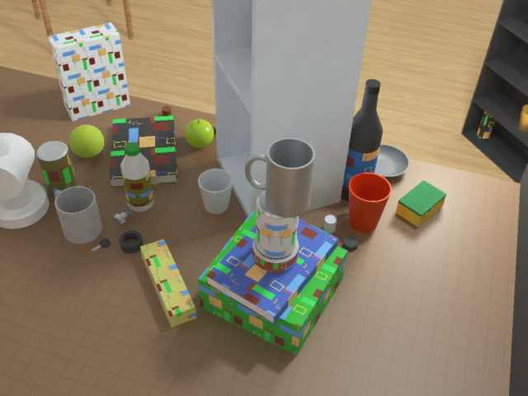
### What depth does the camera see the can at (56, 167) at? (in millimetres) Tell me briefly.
Approximately 1331 mm.

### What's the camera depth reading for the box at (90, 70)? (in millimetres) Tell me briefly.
Depth: 1533 mm.

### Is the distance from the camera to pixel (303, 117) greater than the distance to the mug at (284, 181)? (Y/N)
Y

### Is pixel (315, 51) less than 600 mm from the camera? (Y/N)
N

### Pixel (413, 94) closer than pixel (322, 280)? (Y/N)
N

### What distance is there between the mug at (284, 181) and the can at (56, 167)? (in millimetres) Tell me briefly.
Somewhere around 606 mm.

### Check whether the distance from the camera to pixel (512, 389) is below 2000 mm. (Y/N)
Y

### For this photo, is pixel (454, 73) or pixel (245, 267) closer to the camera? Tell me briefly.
Pixel (245, 267).

